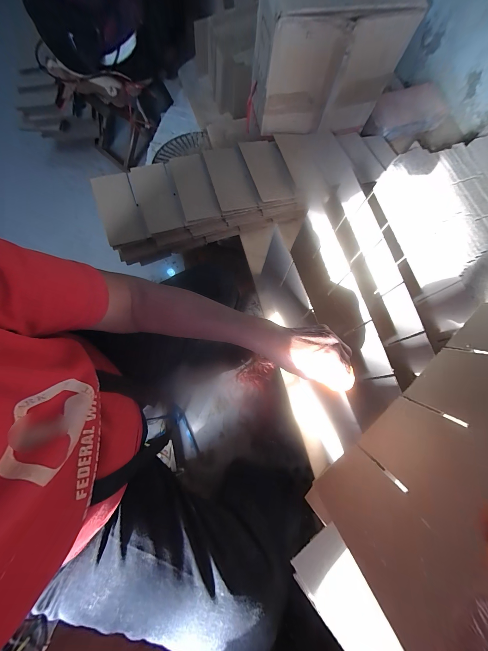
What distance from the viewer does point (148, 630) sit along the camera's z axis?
0.29 metres

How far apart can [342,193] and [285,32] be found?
0.913ft

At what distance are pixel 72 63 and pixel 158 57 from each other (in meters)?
0.26

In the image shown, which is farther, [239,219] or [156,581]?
[239,219]

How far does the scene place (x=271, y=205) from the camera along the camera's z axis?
558 mm

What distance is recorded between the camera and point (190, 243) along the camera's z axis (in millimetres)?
565

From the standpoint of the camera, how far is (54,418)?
228mm

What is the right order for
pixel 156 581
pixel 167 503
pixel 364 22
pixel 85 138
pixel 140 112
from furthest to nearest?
1. pixel 85 138
2. pixel 140 112
3. pixel 364 22
4. pixel 167 503
5. pixel 156 581

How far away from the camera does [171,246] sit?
0.56 m

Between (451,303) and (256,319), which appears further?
(451,303)

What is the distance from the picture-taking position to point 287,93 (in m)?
0.52

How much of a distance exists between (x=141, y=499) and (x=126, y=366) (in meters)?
0.38

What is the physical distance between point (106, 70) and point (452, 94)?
1.04 meters

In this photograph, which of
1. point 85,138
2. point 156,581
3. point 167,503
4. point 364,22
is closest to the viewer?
point 156,581

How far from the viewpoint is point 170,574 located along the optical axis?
0.31 meters

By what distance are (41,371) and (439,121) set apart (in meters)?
1.10

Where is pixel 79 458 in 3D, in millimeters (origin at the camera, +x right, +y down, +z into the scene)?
(-175, 141, 257)

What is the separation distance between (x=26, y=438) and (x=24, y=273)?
14.5 centimetres

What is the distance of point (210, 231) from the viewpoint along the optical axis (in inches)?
21.69

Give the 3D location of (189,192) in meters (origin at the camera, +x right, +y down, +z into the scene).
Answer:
(-0.135, -0.327, 0.593)

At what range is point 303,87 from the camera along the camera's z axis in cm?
50.7

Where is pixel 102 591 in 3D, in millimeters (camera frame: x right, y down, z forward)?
(-176, 330, 301)

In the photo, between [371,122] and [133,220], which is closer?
[133,220]
